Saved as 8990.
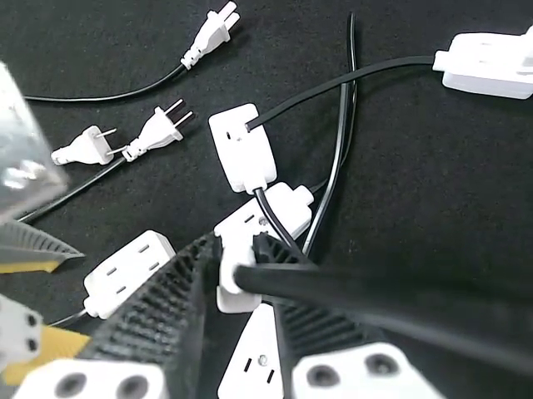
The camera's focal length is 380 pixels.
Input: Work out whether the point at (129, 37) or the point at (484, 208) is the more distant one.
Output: The point at (129, 37).
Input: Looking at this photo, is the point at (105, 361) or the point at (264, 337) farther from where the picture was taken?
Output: The point at (264, 337).
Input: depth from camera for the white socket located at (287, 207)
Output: 0.204 m.
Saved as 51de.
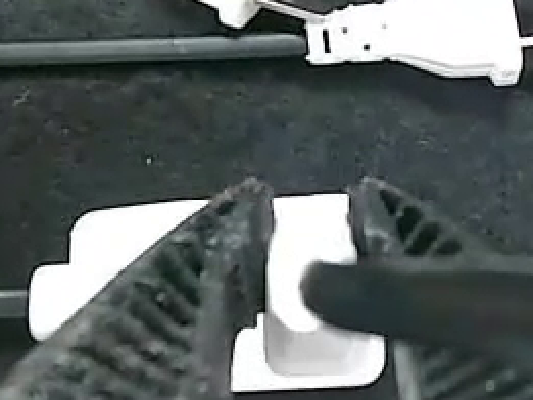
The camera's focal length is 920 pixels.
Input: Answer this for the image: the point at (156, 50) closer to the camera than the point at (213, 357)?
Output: No.
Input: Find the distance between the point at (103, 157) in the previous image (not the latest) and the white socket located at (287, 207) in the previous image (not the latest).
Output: 0.126 m.
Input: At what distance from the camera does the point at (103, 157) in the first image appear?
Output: 0.243 m.
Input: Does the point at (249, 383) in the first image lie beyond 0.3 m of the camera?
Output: No.
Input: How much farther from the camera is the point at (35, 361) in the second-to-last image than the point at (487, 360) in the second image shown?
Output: 0.048 m.
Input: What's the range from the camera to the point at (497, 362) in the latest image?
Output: 0.095 m.
